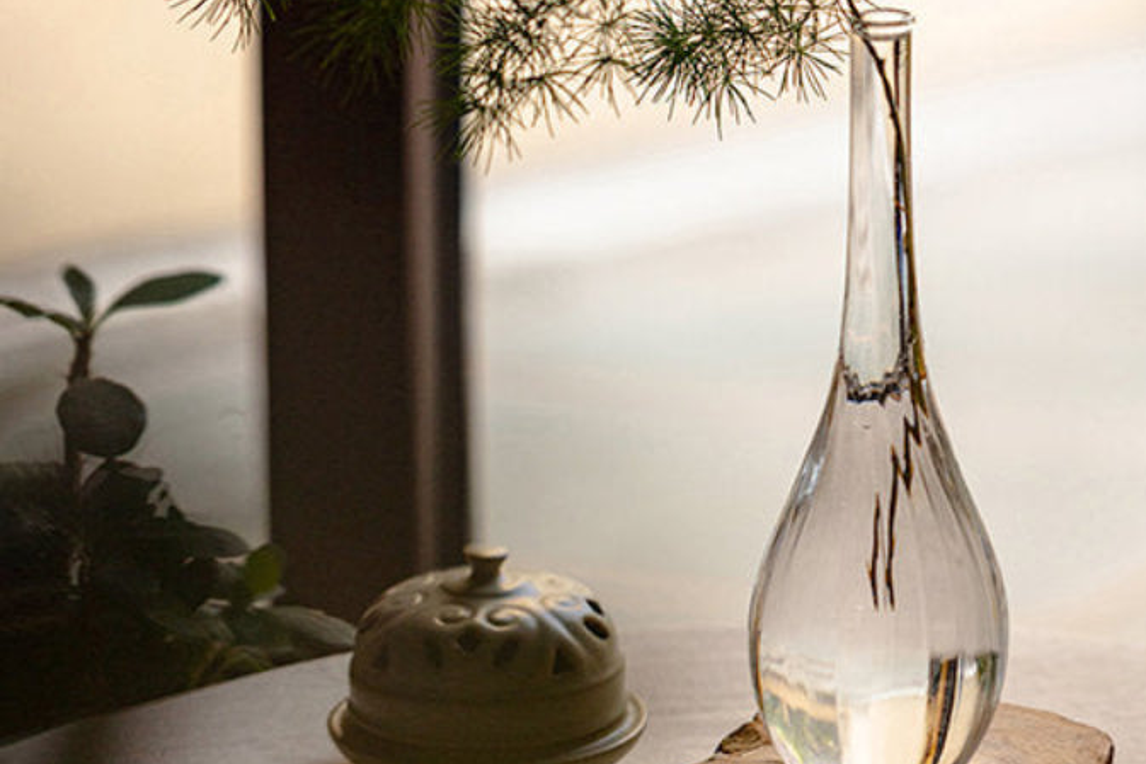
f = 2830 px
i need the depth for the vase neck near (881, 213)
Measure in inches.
About 32.7 inches from the camera.
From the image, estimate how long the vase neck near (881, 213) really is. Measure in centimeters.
Estimated 11.3 centimeters.
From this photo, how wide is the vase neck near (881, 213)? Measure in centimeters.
It measures about 1.9 centimeters.
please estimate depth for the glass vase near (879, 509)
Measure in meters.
That's 0.832 meters.
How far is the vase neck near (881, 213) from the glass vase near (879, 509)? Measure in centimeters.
The distance is about 8.7 centimeters.
